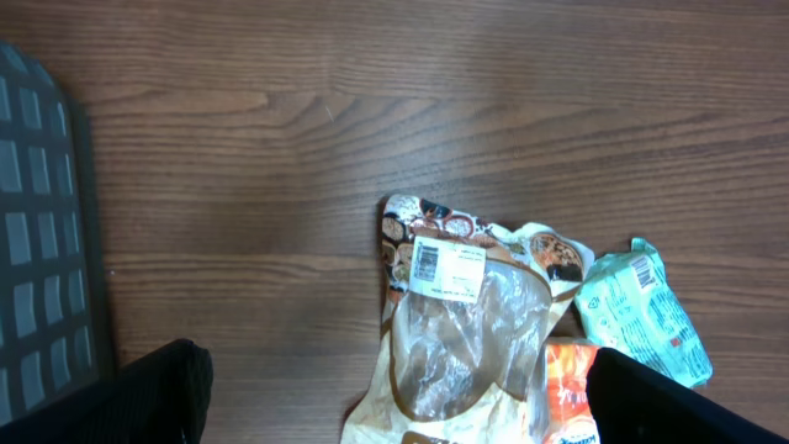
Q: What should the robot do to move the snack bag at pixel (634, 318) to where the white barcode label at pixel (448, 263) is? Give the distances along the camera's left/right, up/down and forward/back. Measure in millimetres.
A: Left: 153 millimeters / up: 48 millimeters / back: 43 millimeters
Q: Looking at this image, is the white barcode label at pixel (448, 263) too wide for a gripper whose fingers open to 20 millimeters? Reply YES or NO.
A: YES
